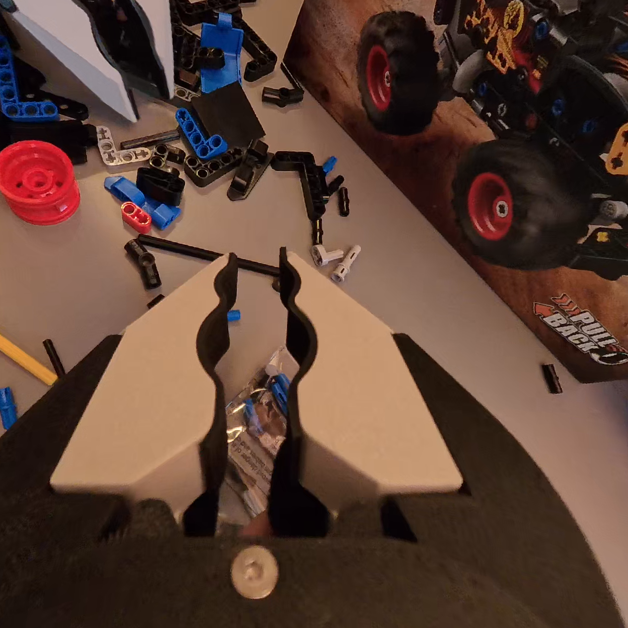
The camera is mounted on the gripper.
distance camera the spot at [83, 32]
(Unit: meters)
0.143
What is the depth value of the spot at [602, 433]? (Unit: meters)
0.253
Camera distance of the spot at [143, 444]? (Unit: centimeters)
6.6
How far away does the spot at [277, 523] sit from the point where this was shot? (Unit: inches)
6.7
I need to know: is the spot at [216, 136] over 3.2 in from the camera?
yes
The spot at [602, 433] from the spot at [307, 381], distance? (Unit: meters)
0.237
